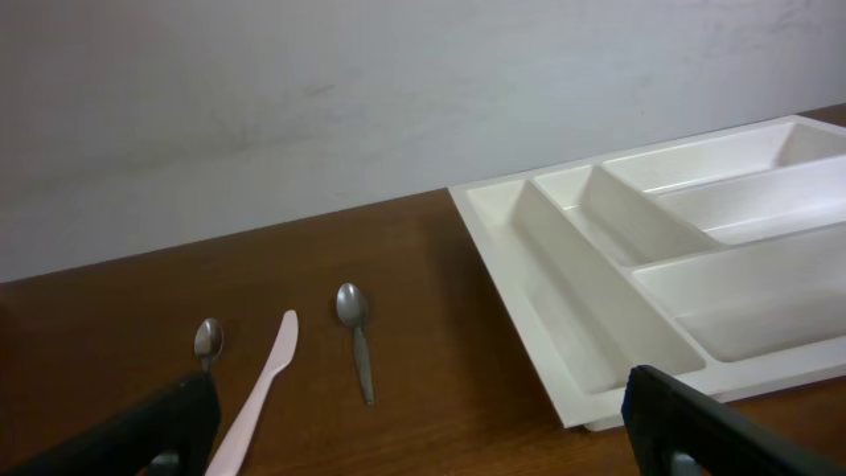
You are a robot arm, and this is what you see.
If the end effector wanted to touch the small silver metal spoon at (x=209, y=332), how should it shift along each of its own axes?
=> left: 0.20 metres; down: 0.18 metres; forward: 0.25 metres
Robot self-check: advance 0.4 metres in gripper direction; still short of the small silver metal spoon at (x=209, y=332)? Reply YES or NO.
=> NO
